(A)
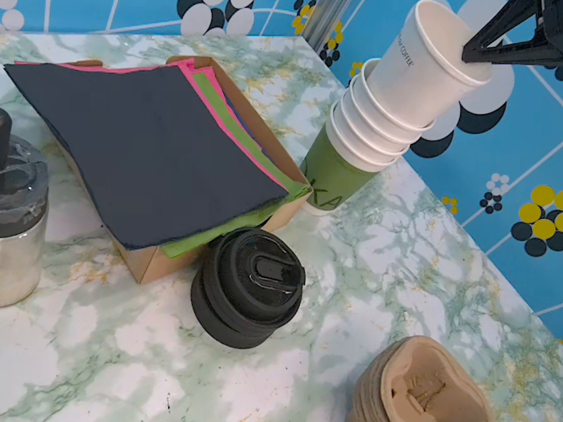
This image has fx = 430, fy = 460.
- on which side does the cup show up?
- right
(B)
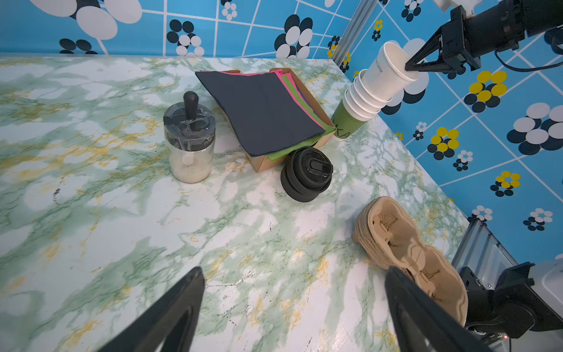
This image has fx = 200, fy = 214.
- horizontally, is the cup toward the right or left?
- right
